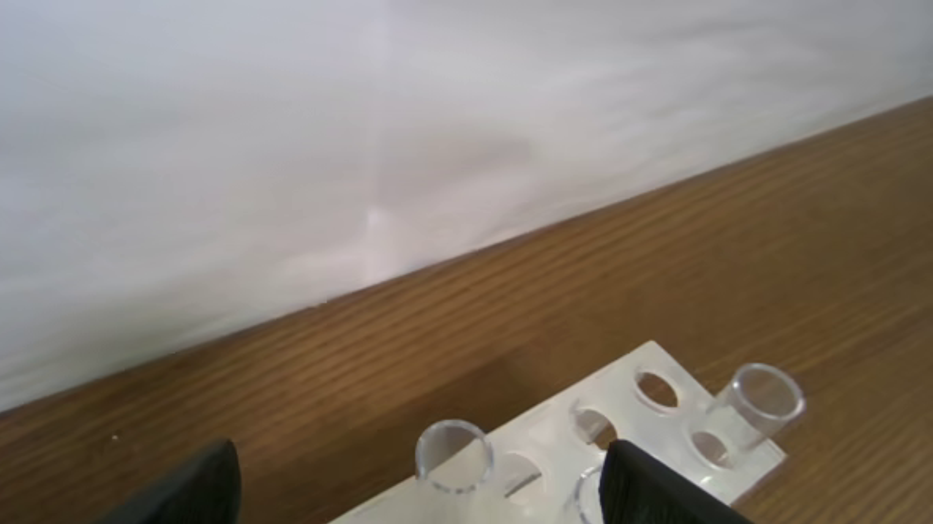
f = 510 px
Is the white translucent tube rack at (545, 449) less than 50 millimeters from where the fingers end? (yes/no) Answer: no
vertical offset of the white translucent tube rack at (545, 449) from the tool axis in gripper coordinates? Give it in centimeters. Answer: down by 3.6 centimeters
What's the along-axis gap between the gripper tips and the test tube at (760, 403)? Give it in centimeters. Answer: approx. 4.8 centimeters
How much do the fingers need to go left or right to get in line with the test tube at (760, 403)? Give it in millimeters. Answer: right by 93 millimeters
